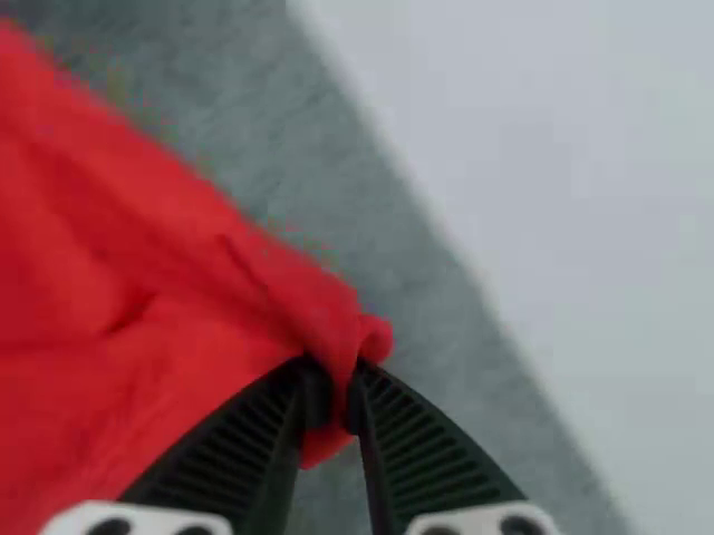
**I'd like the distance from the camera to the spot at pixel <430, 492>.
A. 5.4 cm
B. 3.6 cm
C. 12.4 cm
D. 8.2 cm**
D. 8.2 cm

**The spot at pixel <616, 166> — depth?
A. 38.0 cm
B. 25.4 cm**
B. 25.4 cm

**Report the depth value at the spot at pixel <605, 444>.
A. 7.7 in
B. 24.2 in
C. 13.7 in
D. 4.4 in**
C. 13.7 in

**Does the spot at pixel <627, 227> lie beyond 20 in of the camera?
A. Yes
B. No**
B. No

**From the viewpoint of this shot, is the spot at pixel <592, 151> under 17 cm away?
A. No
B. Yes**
A. No

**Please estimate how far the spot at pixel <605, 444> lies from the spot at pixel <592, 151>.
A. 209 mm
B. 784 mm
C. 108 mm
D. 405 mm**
A. 209 mm

